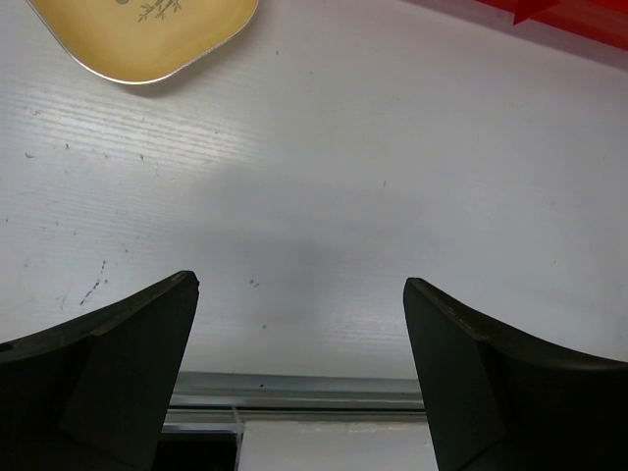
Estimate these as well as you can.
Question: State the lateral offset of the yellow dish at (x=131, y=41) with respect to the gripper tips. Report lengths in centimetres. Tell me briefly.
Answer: Best guess: 12.7 centimetres to the left.

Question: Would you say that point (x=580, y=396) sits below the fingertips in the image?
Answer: Yes.

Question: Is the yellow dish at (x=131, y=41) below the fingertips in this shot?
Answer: No.

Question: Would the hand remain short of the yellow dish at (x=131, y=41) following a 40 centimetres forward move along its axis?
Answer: No

